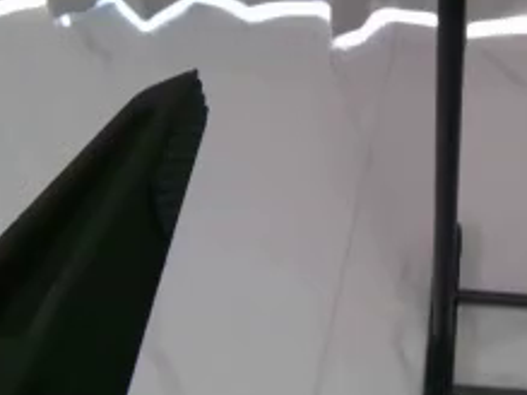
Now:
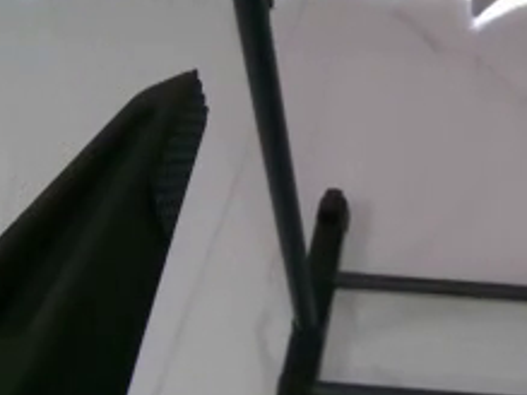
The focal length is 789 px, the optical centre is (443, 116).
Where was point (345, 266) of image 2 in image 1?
[463, 283]
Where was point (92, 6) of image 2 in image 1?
[199, 45]
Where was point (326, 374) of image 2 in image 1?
[459, 378]
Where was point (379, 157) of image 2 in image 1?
[480, 185]
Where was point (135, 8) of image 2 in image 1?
[238, 48]
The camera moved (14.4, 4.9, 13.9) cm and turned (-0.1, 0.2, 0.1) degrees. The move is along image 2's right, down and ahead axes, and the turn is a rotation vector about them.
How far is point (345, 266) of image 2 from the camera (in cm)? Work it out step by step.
Match in image 1: (463, 283)
Lens distortion: small
With the camera's turn undone = (463, 283) rotated by (0.1, -0.2, -0.1) degrees = (461, 282)
Shift in x = 461 - 345 = 116 px
Pixels from centre = 461 - 443 = 18 px
Depth = (focal length · move right - pixels from centre · move ahead) / shift = (789 · 14.4 - 18 · 13.9) / 116 = (11361.6 - 250.2) / 116 = 11111.4 / 116 = 95.8 cm
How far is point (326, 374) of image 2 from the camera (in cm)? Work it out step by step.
Match in image 1: (459, 378)
Lens distortion: small
With the camera's turn undone = (459, 378) rotated by (0.1, -0.2, -0.1) degrees = (457, 376)
Shift in x = 457 - 326 = 131 px
Pixels from centre = 457 - 443 = 14 px
Depth = (focal length · move right - pixels from centre · move ahead) / shift = (789 · 14.4 - 14 · 13.9) / 131 = (11361.6 - 194.6) / 131 = 11167 / 131 = 85.2 cm
